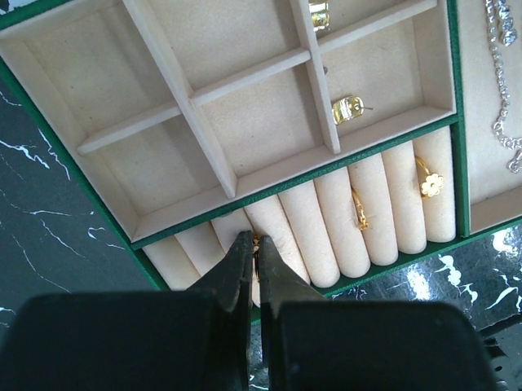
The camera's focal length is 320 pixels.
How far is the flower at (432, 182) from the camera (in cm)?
13.9
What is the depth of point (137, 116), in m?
0.126
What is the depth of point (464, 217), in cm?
15.0
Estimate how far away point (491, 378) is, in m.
0.028
